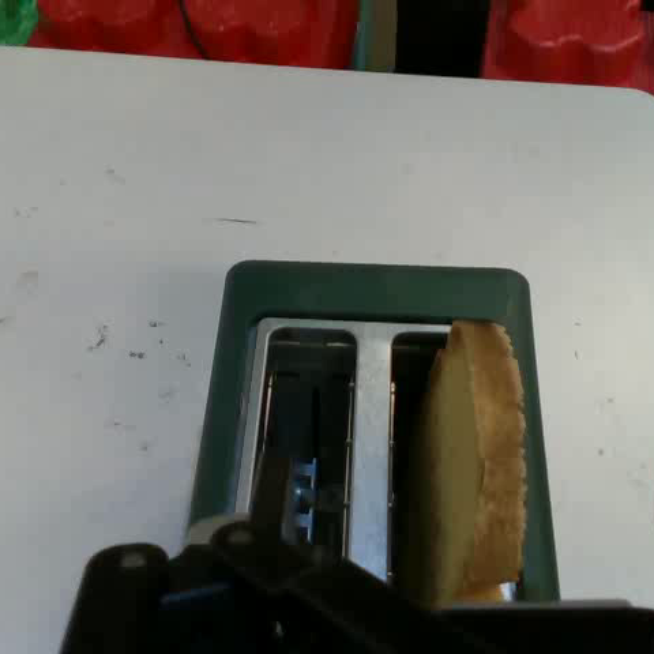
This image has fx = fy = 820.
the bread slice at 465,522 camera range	251 millimetres.
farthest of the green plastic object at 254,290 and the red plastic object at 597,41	The red plastic object.
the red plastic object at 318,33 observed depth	885 millimetres.
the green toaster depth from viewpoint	349 millimetres.
